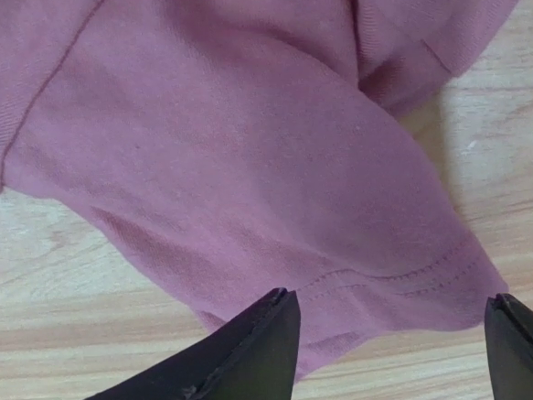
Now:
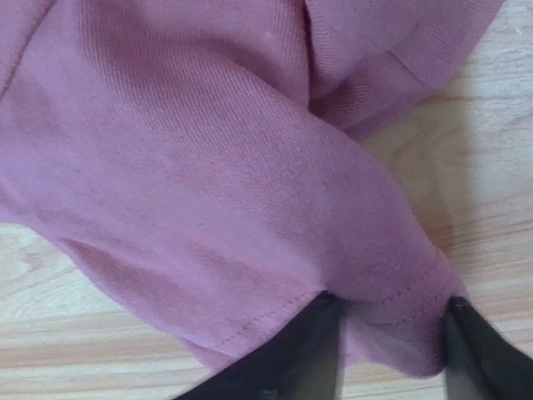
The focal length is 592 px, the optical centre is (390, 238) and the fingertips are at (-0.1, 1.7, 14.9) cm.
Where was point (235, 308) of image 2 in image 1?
[264, 280]
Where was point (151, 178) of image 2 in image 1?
[215, 153]
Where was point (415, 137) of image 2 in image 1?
[431, 123]
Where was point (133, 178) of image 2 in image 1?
[195, 154]
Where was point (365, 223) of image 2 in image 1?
[408, 199]
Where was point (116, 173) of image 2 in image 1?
[179, 149]
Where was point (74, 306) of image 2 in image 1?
[95, 284]
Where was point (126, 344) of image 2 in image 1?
[143, 323]
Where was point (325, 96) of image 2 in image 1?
[364, 80]
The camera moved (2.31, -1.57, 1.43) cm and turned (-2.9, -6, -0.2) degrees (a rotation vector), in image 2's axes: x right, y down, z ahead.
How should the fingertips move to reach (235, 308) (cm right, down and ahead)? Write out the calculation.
Same point in image 1: (264, 280)
Lens distortion: small
Corrected for the turn = (264, 280) rotated by (2.9, 6, 0.2) degrees = (328, 249)
Shift in x = 328 - 235 = 93 px
Pixels from centre = 328 - 390 = -62 px
Depth = (focal length · move right - pixels from centre · move ahead) / shift = (592 · 2.31 - (-62) · 1.43) / 93 = (1367.52 - (-88.66)) / 93 = 1456.18 / 93 = 15.7 cm
Right of the camera = (x - centre x) · depth / focal length = (235 - 390) · 15.7 / 592 = -4.1 cm
Down from the camera = (y - centre y) · depth / focal length = (308 - 238) · 15.7 / 592 = 1.9 cm
From the fingertips = (right, down, depth) - fingertips = (-4.1, 1.9, 15.7) - (-0.1, 1.7, 14.9) = (-4.0, 0.2, 0.8) cm
If I closed now, would that point be between the fingertips? maybe
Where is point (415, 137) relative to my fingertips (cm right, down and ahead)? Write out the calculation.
Same point in image 1: (431, 123)
Lens distortion: small
Corrected for the turn = (431, 123) rotated by (2.9, 6, 0.2) degrees = (495, 90)
Shift in x = 495 - 415 = 80 px
Pixels from centre = 495 - 390 = 105 px
Depth = (focal length · move right - pixels from centre · move ahead) / shift = (592 · 2.31 - 105 · 1.43) / 80 = (1367.52 - 150.15) / 80 = 1217.37 / 80 = 15.2 cm
Right of the camera = (x - centre x) · depth / focal length = (415 - 390) · 15.2 / 592 = 0.6 cm
Down from the camera = (y - centre y) · depth / focal length = (137 - 238) · 15.2 / 592 = -2.6 cm
From the fingertips = (right, down, depth) - fingertips = (0.6, -2.6, 15.2) - (-0.1, 1.7, 14.9) = (0.7, -4.3, 0.3) cm
If I closed now, would that point be between the fingertips? no
